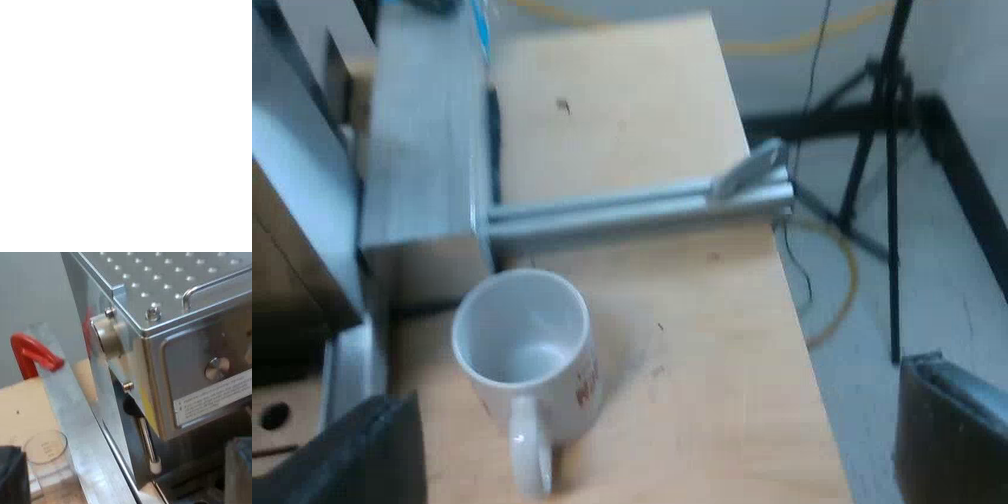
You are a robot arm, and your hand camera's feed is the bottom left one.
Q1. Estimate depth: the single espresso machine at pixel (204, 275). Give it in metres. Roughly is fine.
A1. The camera is 0.34 metres from the single espresso machine at pixel (204, 275).

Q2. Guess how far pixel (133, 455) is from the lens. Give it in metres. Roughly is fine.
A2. Roughly 0.51 metres from the viewpoint.

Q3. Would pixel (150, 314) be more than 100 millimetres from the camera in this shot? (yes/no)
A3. Yes.

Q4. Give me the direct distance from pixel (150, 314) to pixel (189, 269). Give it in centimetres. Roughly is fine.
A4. roughly 6 centimetres

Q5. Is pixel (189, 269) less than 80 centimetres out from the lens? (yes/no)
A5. Yes.

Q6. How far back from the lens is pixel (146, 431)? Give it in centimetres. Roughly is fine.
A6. Roughly 49 centimetres.

